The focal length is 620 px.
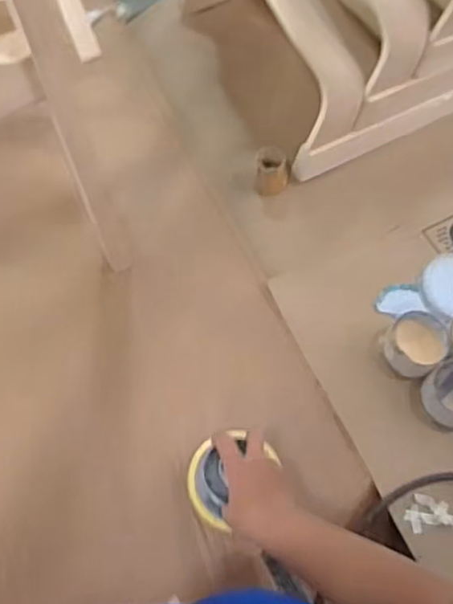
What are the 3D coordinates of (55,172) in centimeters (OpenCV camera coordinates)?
(-28.2, -21.4, 99.4)

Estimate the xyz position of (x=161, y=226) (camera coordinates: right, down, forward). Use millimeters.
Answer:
(-106, -125, 1000)

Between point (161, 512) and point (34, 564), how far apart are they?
0.556 feet

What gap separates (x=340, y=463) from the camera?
0.841m

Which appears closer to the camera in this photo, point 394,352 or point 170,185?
point 394,352

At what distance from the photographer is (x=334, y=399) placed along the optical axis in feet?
2.895

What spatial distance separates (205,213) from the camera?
40.18 inches

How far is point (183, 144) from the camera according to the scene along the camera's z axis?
3.565ft

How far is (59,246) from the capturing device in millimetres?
978

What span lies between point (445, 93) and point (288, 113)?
27.0cm

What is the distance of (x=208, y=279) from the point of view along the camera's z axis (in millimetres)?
965

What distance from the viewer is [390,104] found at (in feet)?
3.250

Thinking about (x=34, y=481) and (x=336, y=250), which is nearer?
(x=34, y=481)

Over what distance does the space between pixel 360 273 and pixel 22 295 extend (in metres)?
0.530

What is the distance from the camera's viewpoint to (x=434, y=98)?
1.026 meters

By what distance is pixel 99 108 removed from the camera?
1079 millimetres

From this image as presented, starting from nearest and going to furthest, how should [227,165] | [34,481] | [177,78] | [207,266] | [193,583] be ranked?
[193,583], [34,481], [207,266], [227,165], [177,78]

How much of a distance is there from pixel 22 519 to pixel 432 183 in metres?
0.811

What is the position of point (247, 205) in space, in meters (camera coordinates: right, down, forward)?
(0.036, -0.166, 1.037)

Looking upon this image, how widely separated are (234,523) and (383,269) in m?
0.464

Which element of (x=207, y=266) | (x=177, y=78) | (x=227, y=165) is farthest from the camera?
(x=177, y=78)

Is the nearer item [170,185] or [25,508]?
[25,508]

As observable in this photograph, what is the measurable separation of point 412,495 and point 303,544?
26.3 cm
